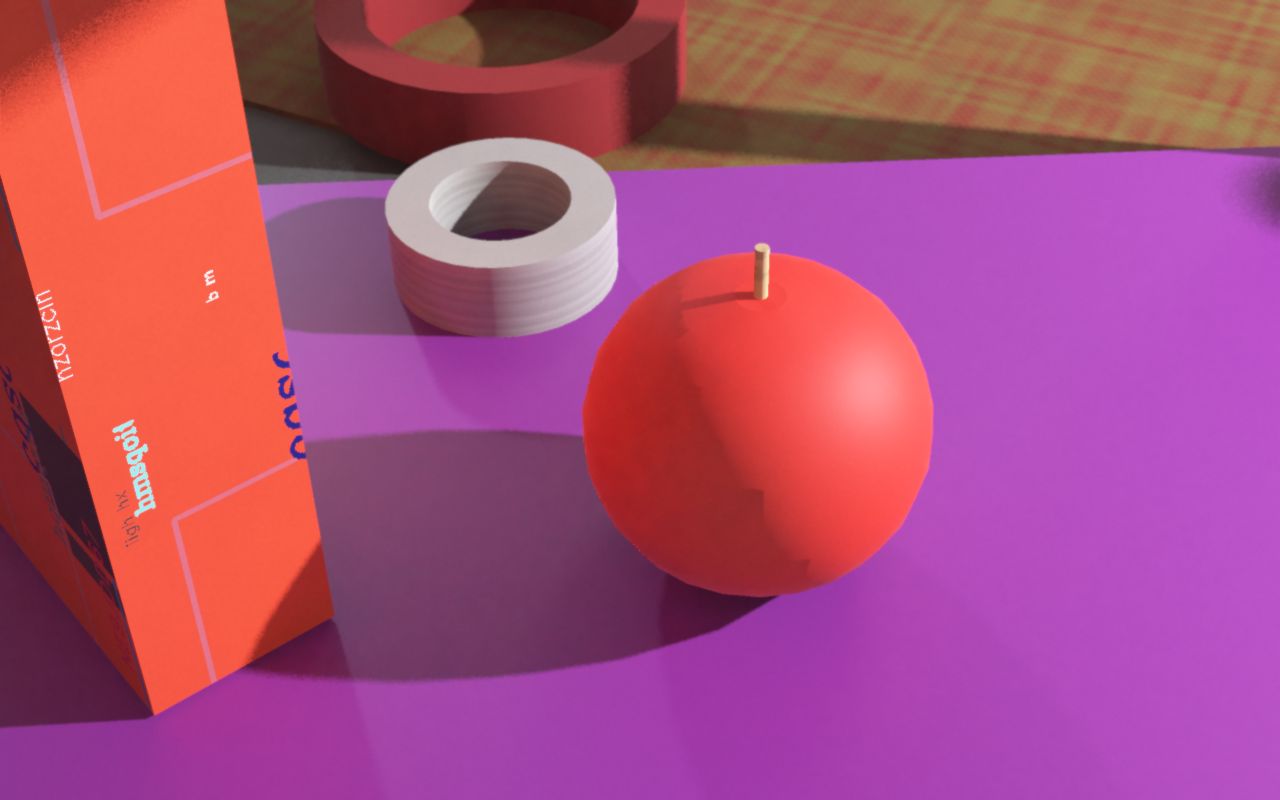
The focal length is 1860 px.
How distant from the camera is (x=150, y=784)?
0.318m

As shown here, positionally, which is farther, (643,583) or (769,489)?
(643,583)

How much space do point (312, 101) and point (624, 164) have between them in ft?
0.304

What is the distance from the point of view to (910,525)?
363 millimetres

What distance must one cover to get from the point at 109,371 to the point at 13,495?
2.88 inches

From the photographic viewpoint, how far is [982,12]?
0.544 m

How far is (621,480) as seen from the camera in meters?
0.324

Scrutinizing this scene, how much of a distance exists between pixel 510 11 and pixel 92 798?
301mm

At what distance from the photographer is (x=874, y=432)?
1.036 ft

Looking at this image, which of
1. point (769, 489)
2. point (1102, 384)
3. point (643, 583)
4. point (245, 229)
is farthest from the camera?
point (1102, 384)

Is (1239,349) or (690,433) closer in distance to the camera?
(690,433)

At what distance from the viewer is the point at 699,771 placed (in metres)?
0.318

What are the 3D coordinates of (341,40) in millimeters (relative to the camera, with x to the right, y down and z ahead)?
(-79, -95, 489)

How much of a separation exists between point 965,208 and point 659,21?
103mm

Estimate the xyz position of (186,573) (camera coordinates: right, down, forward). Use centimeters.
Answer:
(-7.7, 3.0, 31.6)

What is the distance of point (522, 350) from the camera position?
0.407 m

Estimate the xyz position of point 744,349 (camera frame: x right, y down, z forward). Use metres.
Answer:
(0.018, -0.009, 0.314)

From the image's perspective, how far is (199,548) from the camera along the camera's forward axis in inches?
12.40

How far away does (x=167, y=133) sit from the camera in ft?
0.883

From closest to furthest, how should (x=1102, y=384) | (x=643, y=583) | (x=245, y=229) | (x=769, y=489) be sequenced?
(x=245, y=229), (x=769, y=489), (x=643, y=583), (x=1102, y=384)

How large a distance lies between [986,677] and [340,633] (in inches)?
4.66

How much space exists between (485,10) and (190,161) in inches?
11.33
